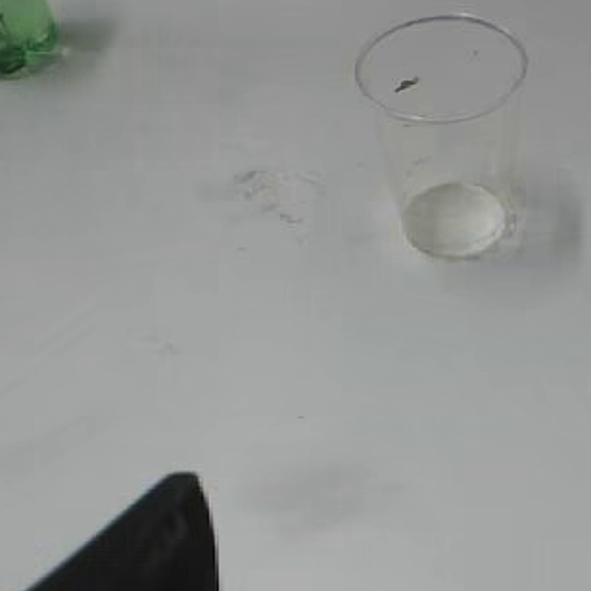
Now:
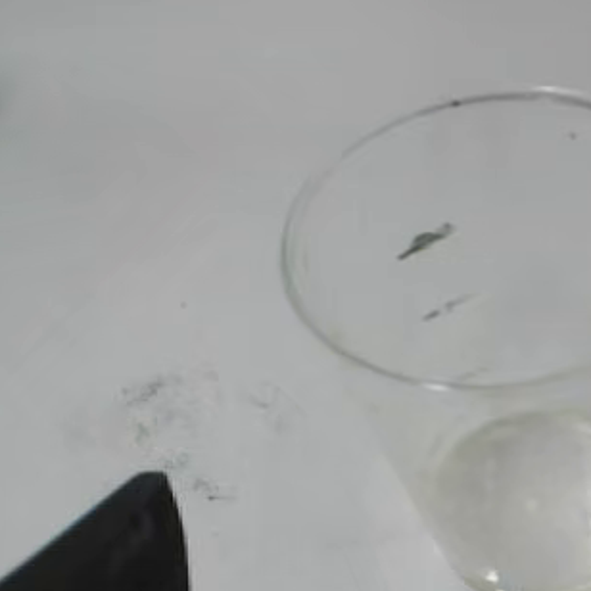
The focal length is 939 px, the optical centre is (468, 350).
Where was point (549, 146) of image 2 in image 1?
[460, 41]
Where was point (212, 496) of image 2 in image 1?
[290, 221]
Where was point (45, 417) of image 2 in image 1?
[192, 188]
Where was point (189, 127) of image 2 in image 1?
[245, 40]
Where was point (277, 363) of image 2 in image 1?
[316, 163]
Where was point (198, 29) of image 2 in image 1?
out of view
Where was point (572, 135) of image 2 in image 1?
[470, 35]
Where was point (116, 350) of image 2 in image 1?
[225, 157]
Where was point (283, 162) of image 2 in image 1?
[306, 61]
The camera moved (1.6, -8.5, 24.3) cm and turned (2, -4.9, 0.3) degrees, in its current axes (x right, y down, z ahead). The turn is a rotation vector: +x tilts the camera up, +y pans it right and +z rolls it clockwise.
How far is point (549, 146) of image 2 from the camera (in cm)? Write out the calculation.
In image 1: (460, 41)
Lens distortion: small
Corrected for the turn = (460, 41) rotated by (-2, 4.9, -0.3) degrees = (539, 76)
Parallax in y = 76 - 146 = -70 px
Pixels from centre = 76 - 350 = -274 px
Depth = (focal length × move down - pixels from centre × move ahead) / parallax = (939 × (-8.5) - (-274) × 24.3) / (-70) = (-7981.5 - (-6658.2)) / (-70) = -1323.3 / (-70) = 18.9 cm
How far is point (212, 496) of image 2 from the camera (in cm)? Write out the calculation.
In image 1: (290, 221)
Lens distortion: small
Corrected for the turn = (290, 221) rotated by (-2, 4.9, -0.3) degrees = (372, 256)
Parallax in y = 256 - 496 = -240 px
Pixels from centre = 256 - 350 = -94 px
Depth = (focal length × move down - pixels from centre × move ahead) / parallax = (939 × (-8.5) - (-94) × 24.3) / (-240) = (-7981.5 - (-2284.2)) / (-240) = -5697.3 / (-240) = 23.7 cm
